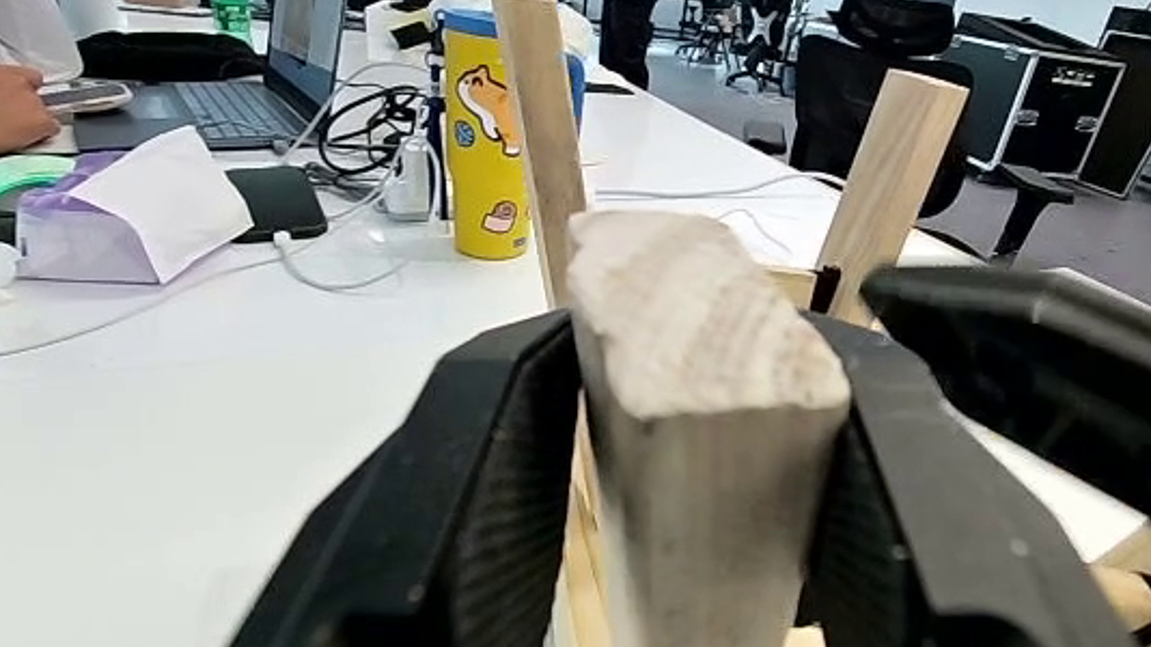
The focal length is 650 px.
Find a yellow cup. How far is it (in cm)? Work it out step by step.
Position in the image: (483, 141)
Edge pixels: (475, 11), (493, 259)
Apparent span = sqrt((493 - 475)**2 + (259 - 11)**2) = 249 px
Real span ~ 21.2 cm
Distance from the camera = focal length * real span / apparent span = 650 * 21.2 / 249 = 55.3 cm
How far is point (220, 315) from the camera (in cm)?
46.7
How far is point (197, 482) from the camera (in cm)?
33.1
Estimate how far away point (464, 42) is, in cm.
52.8
